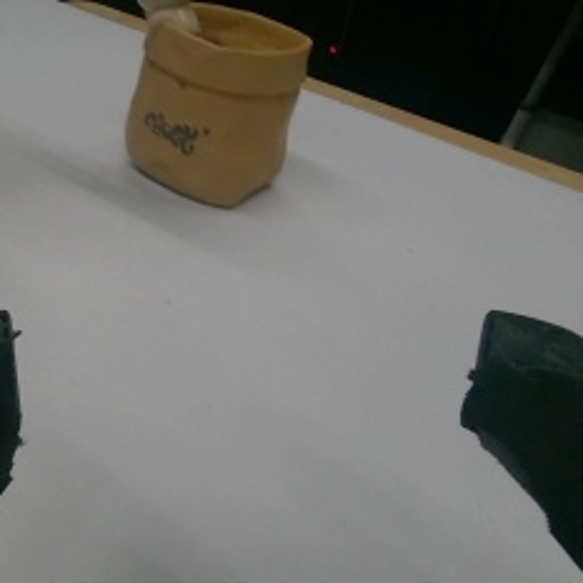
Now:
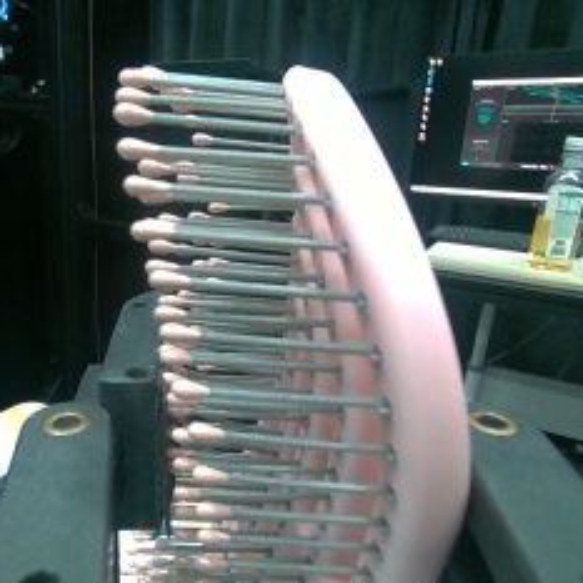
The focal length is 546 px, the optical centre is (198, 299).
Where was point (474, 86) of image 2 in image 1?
out of view
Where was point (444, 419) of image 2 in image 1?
moved
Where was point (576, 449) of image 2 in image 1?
out of view
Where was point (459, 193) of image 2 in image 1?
out of view
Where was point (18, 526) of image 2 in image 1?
on the gripper
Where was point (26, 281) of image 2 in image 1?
out of view
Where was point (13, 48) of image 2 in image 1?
out of view
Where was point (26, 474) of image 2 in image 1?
on the gripper
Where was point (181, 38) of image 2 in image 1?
out of view
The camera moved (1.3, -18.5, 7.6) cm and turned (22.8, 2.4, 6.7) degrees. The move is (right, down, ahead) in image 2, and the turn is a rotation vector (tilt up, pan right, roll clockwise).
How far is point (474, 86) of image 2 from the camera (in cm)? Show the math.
In image 1: out of view, so can't triangulate
Depth ≈ 130.5 cm
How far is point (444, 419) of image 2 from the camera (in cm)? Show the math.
In image 1: it moved, so can't triangulate
Depth ≈ 5.6 cm
